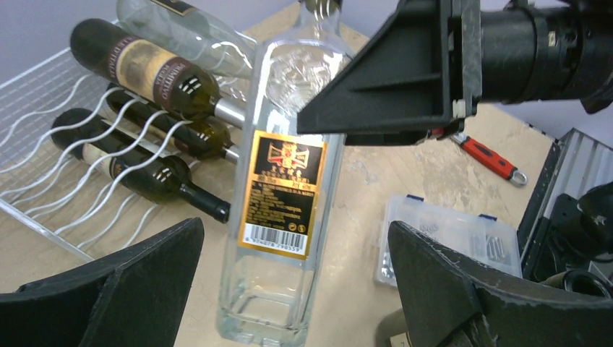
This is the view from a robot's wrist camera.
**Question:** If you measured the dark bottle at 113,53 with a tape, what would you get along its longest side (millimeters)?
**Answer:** approximately 219 mm

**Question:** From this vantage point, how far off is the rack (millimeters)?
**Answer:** approximately 463 mm

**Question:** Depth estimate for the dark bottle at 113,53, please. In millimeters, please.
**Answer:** approximately 399 mm

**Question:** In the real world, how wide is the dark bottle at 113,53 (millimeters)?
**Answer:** approximately 66 mm

